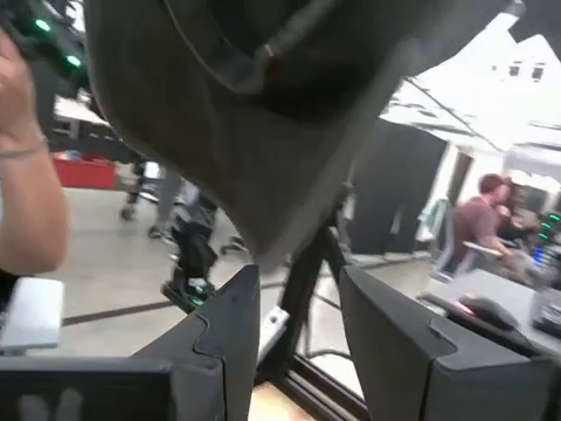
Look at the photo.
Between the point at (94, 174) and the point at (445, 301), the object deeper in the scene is the point at (94, 174).
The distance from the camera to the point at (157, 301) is 2358 millimeters.
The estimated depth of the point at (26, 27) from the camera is 421 millimeters.
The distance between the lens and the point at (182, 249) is 644 millimeters.
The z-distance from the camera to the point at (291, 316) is 513 millimeters.
